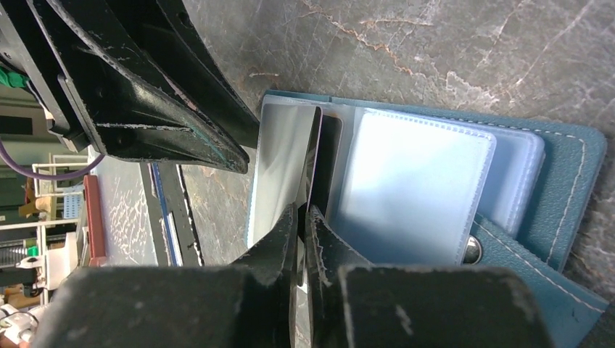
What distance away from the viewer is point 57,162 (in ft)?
13.94

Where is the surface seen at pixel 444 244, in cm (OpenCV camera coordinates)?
(4.7, 2.4, 10.6)

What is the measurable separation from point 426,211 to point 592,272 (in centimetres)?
4.6

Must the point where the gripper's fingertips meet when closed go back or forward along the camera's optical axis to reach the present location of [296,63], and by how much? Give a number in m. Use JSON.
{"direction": "forward", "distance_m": 0.026}

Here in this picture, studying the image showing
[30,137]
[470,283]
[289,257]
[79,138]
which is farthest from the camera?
[30,137]

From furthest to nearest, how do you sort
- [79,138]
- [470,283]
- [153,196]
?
1. [153,196]
2. [79,138]
3. [470,283]

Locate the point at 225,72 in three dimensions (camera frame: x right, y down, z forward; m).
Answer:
(-0.062, -0.078, 0.240)

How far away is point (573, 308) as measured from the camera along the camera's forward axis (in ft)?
0.27

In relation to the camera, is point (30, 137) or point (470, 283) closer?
point (470, 283)

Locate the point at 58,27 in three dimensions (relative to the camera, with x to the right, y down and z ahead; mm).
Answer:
(-105, -63, 132)

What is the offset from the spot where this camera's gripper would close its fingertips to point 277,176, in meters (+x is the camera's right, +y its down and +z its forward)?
(-0.014, -0.016, 0.026)

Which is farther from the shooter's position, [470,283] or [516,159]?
[516,159]

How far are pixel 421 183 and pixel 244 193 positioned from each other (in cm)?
13.9

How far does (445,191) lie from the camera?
106mm

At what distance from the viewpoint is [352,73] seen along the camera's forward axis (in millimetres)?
145

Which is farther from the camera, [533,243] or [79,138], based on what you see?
[79,138]

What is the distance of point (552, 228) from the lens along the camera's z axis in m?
0.09

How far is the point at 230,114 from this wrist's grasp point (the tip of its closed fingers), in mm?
73

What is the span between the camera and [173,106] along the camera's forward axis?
0.15 m

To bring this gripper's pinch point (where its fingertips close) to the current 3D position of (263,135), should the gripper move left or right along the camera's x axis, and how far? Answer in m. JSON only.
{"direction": "left", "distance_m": 0.023}

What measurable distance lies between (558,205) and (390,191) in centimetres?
5.2

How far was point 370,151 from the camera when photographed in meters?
0.13

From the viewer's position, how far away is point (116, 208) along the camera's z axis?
21.86 inches

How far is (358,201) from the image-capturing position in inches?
5.35

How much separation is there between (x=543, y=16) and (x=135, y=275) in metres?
0.12

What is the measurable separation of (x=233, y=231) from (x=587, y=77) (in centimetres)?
21.0

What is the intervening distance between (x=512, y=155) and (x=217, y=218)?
0.703 ft
